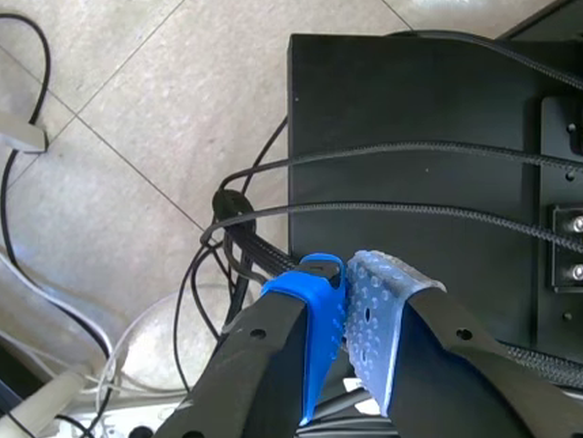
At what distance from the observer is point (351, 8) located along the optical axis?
82.5 cm

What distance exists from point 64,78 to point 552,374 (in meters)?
0.755

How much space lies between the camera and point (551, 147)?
0.332m

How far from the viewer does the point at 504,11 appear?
84.0cm

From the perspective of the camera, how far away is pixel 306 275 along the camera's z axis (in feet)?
0.367

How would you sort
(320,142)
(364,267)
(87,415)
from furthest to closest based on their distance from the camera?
(87,415), (320,142), (364,267)

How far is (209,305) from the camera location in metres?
0.792

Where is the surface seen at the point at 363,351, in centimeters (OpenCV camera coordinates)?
(1.6, 3.0, 11.8)

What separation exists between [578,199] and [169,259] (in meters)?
0.605

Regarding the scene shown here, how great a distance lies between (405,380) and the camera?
0.328 ft

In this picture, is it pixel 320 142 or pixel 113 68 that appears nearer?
pixel 320 142

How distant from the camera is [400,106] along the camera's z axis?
335mm

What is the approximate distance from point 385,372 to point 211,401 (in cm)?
4.6

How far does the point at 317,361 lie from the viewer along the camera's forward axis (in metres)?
0.109

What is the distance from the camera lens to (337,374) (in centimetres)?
33.5

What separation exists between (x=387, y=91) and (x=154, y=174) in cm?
54.2

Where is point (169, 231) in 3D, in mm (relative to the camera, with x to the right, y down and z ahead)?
(-184, 20, 810)

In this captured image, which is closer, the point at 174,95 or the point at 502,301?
the point at 502,301

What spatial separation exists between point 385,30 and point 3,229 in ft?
2.109

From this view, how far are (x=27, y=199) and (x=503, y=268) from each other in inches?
27.52

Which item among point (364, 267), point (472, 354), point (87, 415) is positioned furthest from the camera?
point (87, 415)

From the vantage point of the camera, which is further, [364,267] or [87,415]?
[87,415]

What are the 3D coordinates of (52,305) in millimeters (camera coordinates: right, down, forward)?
(-360, 130, 800)
